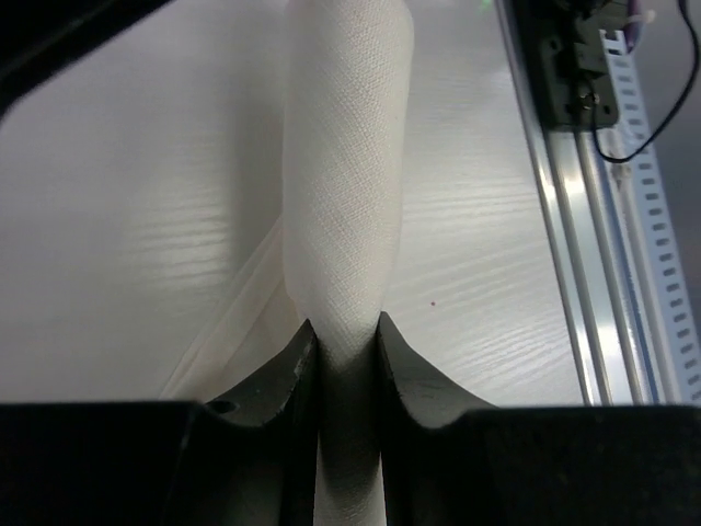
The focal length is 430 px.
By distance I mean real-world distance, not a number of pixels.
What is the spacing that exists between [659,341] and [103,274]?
1.030ft

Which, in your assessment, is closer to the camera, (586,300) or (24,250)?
(24,250)

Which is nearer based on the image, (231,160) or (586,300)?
(231,160)

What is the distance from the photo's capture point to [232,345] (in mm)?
157

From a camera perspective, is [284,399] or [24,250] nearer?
[284,399]

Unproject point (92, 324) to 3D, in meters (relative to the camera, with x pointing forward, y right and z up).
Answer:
(0.137, -0.085, -0.019)

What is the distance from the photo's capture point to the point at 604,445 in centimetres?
3.2

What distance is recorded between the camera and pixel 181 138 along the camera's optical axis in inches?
6.18

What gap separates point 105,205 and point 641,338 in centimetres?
29.9

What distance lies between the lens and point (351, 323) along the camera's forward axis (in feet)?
0.400

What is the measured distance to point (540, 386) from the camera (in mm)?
227

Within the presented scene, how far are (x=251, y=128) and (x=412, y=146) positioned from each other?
0.255ft

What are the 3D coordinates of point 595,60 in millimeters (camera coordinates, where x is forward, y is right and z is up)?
(258, 145, 124)

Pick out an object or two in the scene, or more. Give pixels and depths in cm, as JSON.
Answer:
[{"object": "roll", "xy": [345, 164], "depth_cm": 12.2}]

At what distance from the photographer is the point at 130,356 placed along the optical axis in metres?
0.141

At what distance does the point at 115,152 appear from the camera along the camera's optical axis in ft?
0.480

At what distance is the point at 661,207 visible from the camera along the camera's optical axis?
294 mm

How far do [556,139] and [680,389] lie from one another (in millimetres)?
183
